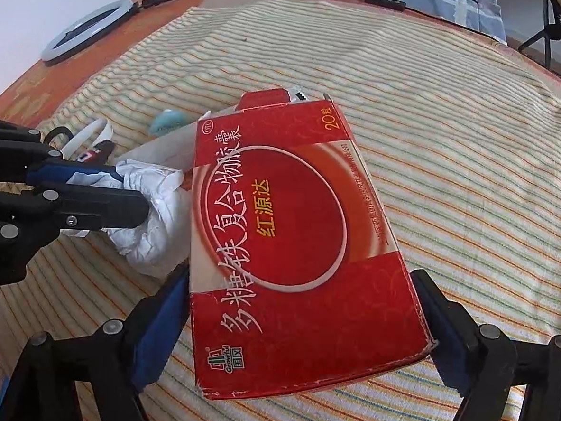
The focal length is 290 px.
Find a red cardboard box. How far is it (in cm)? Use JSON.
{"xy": [302, 294], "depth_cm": 8.6}
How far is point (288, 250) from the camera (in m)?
0.095
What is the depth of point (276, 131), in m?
0.132
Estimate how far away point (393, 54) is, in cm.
25.5
